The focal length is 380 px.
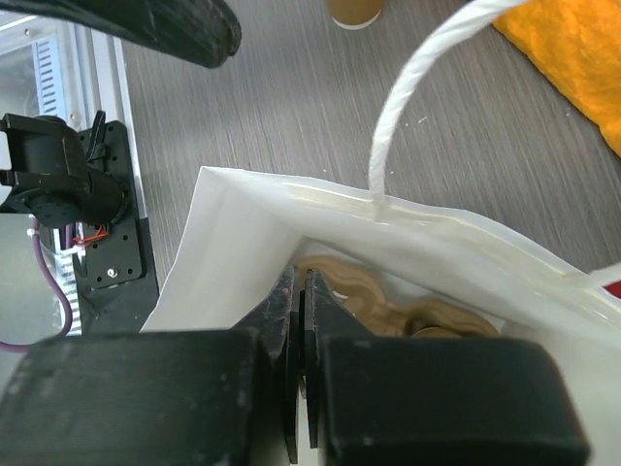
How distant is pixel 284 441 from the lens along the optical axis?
74 millimetres

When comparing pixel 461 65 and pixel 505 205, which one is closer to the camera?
pixel 505 205

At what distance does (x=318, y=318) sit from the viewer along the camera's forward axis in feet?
0.30

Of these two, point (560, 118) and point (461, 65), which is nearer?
point (560, 118)

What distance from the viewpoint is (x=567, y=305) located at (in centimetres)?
16.9

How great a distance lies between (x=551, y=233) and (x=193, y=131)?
408mm

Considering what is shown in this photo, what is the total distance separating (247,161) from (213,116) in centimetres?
7.4

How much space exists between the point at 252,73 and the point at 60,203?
25.4 centimetres

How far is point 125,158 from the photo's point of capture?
459mm

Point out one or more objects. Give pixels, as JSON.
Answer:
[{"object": "rope handle", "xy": [402, 98]}]

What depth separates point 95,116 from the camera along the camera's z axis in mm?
481

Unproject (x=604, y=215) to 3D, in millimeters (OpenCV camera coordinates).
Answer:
(285, -17, 367)

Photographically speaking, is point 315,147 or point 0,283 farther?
point 0,283

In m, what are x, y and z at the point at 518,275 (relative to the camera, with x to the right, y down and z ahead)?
(0.094, 0.019, 0.171)

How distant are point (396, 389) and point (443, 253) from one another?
0.18 meters

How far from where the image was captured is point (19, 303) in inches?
18.06

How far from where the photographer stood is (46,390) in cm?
3.1

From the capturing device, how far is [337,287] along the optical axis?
361mm
